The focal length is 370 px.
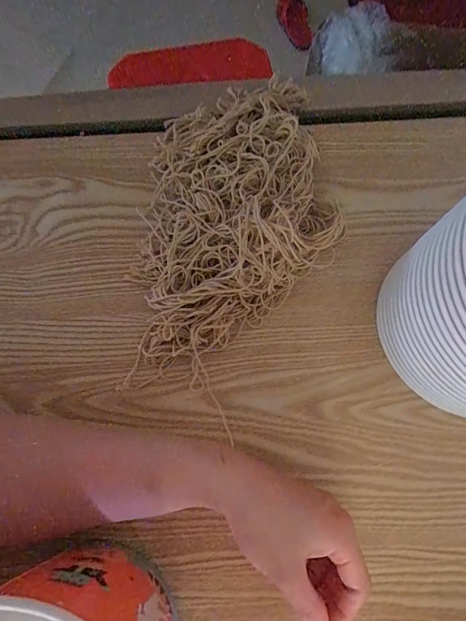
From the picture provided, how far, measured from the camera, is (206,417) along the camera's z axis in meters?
0.305

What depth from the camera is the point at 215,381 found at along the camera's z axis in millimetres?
313

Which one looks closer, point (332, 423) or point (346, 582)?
point (346, 582)

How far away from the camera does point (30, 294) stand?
34.1 cm

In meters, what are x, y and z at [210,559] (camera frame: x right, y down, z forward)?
(-0.017, 0.191, 0.280)

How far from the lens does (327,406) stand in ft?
1.011

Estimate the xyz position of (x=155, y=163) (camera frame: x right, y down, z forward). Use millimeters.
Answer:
(-74, -142, 351)

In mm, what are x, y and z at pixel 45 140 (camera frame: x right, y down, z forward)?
(-192, -174, 375)

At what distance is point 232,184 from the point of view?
0.310m

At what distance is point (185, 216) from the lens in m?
0.317

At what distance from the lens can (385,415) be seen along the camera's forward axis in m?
0.305

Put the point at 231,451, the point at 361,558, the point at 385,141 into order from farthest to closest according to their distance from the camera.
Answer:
the point at 385,141
the point at 231,451
the point at 361,558

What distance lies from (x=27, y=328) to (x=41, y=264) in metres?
0.060

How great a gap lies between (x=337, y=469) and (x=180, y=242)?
22.8cm

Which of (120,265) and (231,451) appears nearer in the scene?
(231,451)

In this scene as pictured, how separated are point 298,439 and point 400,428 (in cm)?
8.5

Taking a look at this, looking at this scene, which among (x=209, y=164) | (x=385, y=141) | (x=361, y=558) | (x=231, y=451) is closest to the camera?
(x=361, y=558)

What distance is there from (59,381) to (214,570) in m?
0.197

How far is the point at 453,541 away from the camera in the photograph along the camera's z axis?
28.1cm

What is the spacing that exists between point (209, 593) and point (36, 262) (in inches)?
12.38

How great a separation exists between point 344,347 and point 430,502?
0.136 m

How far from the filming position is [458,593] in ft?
0.892

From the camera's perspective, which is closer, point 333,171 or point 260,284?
point 260,284
